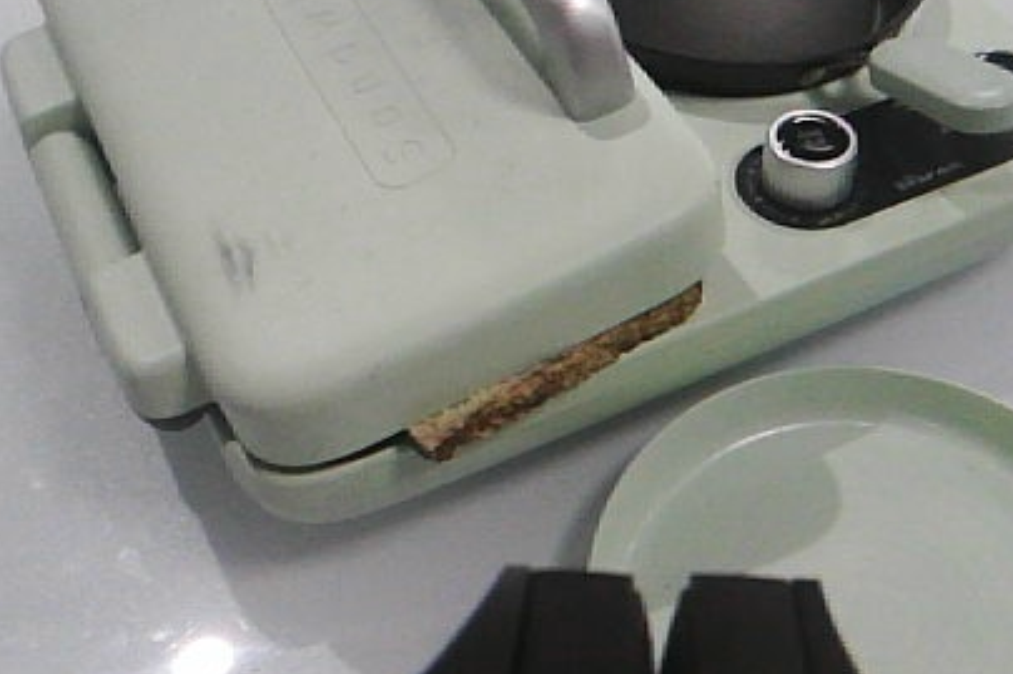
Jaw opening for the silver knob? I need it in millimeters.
31
